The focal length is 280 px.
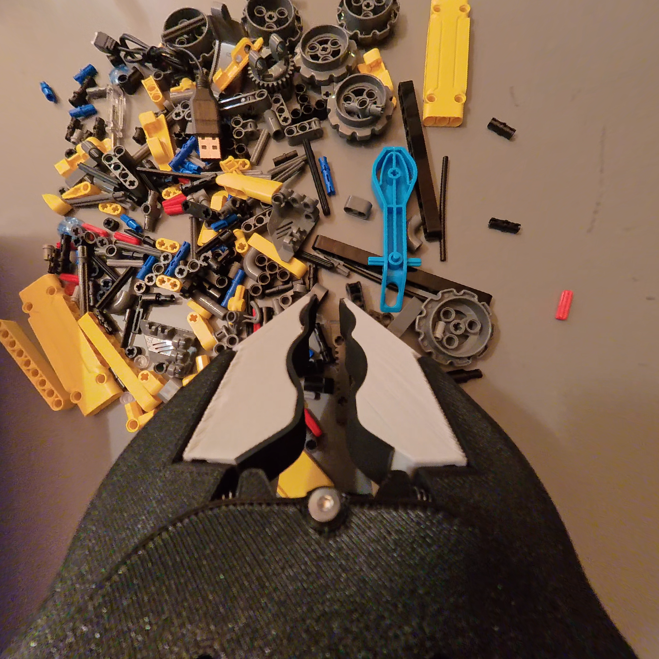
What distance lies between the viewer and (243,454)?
64 millimetres

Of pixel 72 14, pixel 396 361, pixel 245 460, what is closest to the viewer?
pixel 245 460

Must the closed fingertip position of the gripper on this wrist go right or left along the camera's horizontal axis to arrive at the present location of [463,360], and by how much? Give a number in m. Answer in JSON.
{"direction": "right", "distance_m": 0.069}

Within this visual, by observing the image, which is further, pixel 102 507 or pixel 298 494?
pixel 298 494

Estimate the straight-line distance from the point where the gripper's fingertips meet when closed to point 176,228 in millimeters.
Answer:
111

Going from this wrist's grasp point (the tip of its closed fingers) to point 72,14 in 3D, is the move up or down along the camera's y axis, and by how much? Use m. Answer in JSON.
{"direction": "up", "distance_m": 0.221}

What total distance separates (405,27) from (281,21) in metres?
0.08

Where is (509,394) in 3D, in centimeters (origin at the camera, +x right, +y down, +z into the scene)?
(9.6, 3.5, 14.7)

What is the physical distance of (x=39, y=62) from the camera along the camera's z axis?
0.20 meters

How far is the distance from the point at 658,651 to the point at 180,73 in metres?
0.41

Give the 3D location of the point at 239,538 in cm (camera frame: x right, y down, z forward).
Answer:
(-1.5, 3.6, 4.7)

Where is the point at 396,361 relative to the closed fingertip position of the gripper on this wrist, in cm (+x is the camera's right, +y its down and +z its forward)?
(2.2, 2.5, -6.0)

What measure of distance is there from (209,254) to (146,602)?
151mm

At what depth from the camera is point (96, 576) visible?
4.6 cm

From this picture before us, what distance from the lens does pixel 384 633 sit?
3.8 cm

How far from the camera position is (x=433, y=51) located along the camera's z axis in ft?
0.56

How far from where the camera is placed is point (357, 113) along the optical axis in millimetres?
163

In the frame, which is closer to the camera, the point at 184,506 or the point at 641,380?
the point at 184,506

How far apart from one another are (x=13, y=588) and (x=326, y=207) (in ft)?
0.90

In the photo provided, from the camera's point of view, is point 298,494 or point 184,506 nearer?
point 184,506

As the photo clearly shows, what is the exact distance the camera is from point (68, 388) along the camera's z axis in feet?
0.51

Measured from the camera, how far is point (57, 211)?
0.576ft

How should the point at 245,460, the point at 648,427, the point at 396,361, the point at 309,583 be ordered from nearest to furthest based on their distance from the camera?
the point at 309,583 → the point at 245,460 → the point at 396,361 → the point at 648,427

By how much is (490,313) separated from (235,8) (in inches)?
10.72

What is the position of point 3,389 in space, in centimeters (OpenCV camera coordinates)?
(-19.8, 3.7, 16.8)

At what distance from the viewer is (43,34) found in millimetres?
206

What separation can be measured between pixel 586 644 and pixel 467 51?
0.840 ft
